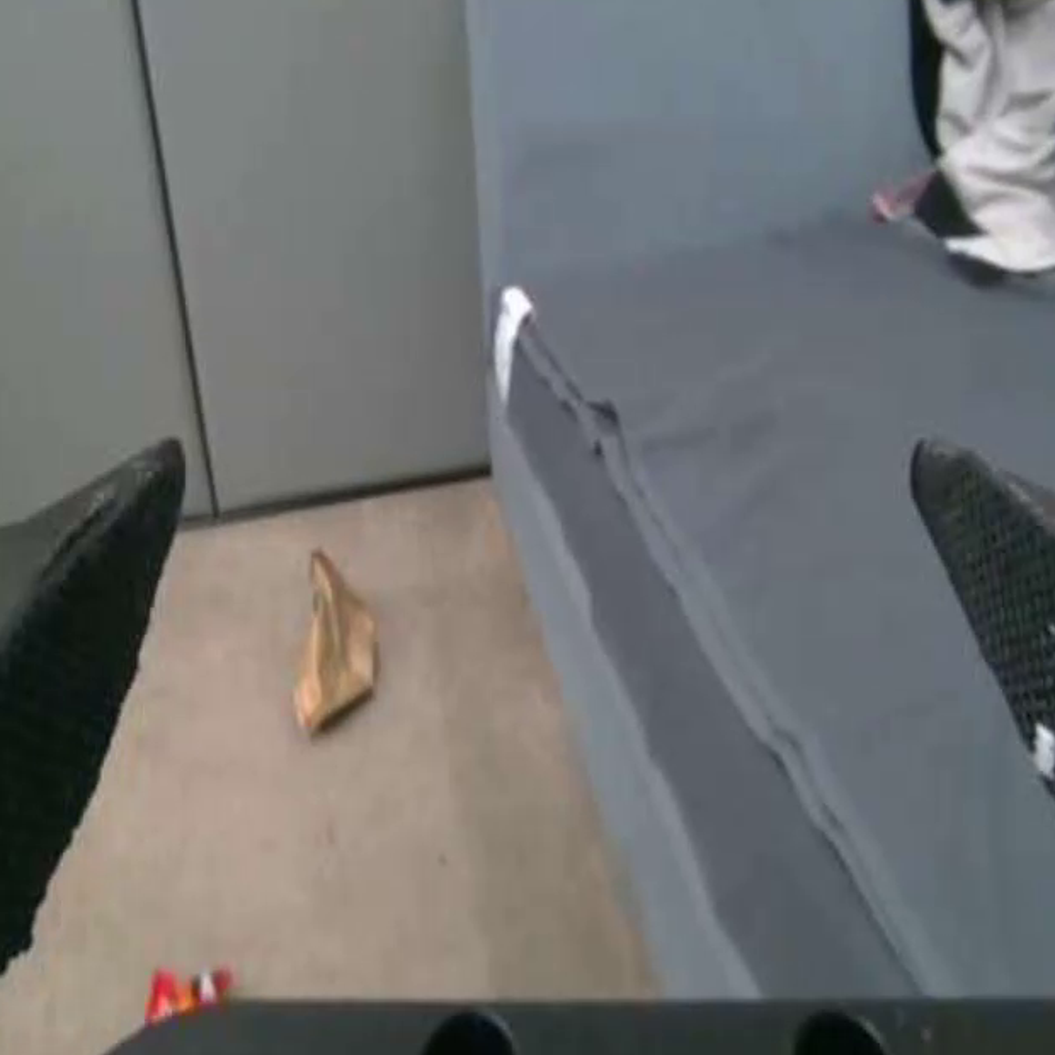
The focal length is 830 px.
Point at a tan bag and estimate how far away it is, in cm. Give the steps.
Position in the image: (337, 644)
Edge pixels: (303, 640), (378, 649)
Span in pixels = √((378 - 303)² + (649 - 640)²) = 76 px
Actual span ≈ 8.3 cm
Distance = focal length · actual span / span in pixels = 830 · 8.3 / 76 = 90.6 cm
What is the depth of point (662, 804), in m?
0.46
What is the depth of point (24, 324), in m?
1.04
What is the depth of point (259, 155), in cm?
103.2
